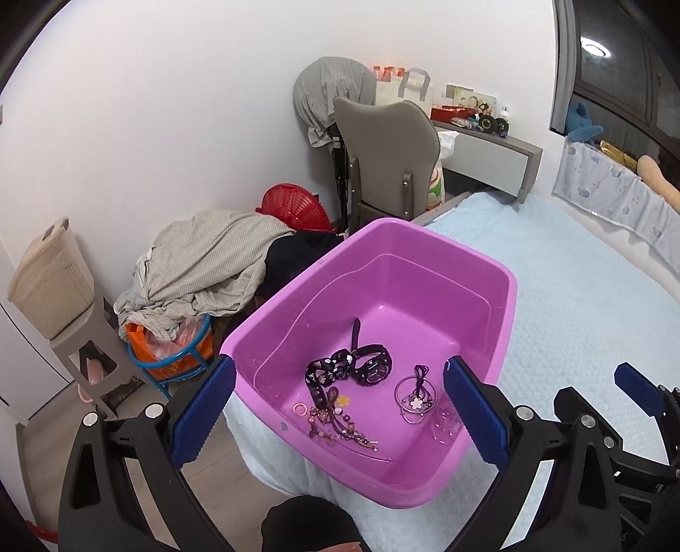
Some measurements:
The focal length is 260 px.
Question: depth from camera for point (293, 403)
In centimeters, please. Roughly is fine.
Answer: 38 centimeters.

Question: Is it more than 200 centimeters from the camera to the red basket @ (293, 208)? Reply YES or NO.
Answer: NO.

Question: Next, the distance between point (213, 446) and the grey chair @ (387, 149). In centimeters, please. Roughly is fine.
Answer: 125 centimeters.

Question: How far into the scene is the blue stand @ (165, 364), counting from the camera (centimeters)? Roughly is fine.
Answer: 63 centimeters.

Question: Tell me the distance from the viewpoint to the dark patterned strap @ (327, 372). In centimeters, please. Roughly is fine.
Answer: 39 centimeters.

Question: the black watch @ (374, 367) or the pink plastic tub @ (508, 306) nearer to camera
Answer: The pink plastic tub.

